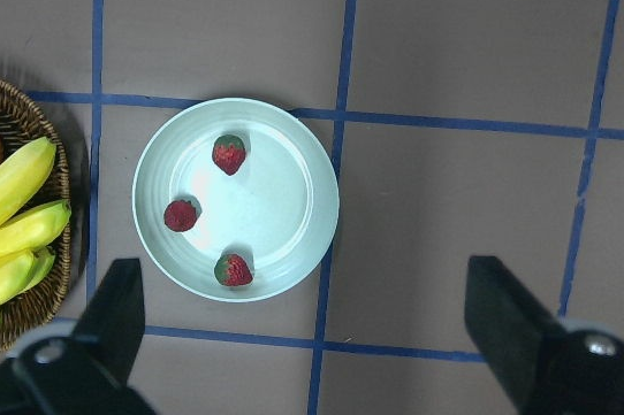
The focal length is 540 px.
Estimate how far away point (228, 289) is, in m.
0.527
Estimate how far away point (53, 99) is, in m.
0.523
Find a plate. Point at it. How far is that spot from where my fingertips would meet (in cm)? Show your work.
Where the fingertips would meet: at (303, 267), depth ≈ 15.9 cm
Plate: at (269, 213), depth ≈ 52.6 cm
Forward = object depth - fingertip depth = 52.6 - 15.9 = 36.7 cm
Right of the fingertips ≈ -0.6 cm
Down from the fingertips ≈ 3.6 cm
Straight-line distance = sqrt(forward^2 + right^2 + down^2) = sqrt(36.7^2 + (-0.6)^2 + 3.6^2) = 36.9 cm
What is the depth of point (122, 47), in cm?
51.3
